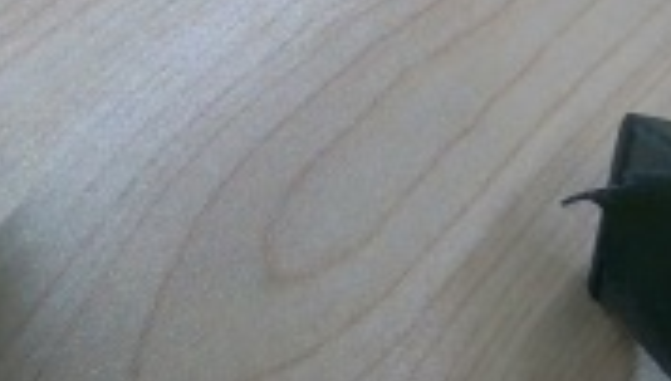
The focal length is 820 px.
> What is the distance between the camera and the point at (326,13) (cm)? Roughly is fine. Say it as you would aloud.
twelve centimetres
> Please estimate how far the point at (258,32) lies from the point at (326,13). In cm, please. Roughly is fine. Say it as you would aloud.
one centimetre
> the camera and the point at (258,32) less than 28 centimetres apart? Reply YES or NO.
YES
> depth of the point at (420,20)
In cm, please. Roughly is fine. Say it as you would aloud.
twelve centimetres
> Judge whether the point at (32,115) lies more than 5.4 centimetres away from the camera. Reply YES or NO.
YES
> Check whether the distance from the camera to the point at (50,58) exceeds 7 centimetres. Reply YES or NO.
YES
